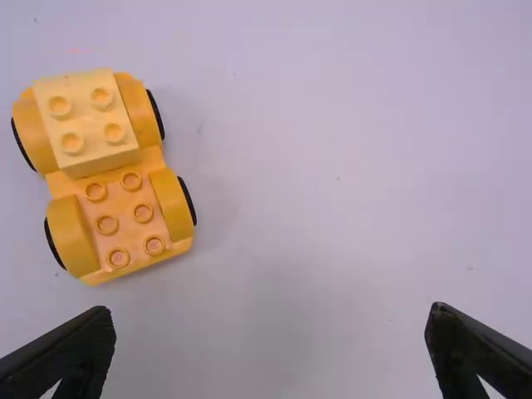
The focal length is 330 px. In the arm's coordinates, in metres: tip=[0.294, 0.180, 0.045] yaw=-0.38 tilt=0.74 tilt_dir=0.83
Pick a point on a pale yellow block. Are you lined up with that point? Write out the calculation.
Pale yellow block: at (89, 129)
Spot straight below the gripper: (223, 303)
Gap right in the image ≈ -0.063 m
Gap up in the image ≈ 0.073 m
Image right, in the arm's axes = (cos(yaw), sin(yaw)) = (cos(-0.38), sin(-0.38)) = (0.929, -0.371)
Image up, in the arm's axes = (-sin(yaw), cos(yaw)) = (0.371, 0.929)
Move = gap right × image right + gap up × image up = -0.063 × (0.929, -0.371) + 0.073 × (0.371, 0.929) = (-0.031, 0.091) m
Target = tip + move = (0.294, 0.180) + (-0.031, 0.091) = (0.263, 0.271) m
Distance to move = √((-0.031)² + 0.091²) = 0.096 m
Lined up (within 0.02 m)? 0.096 ≥ 0.02, so no
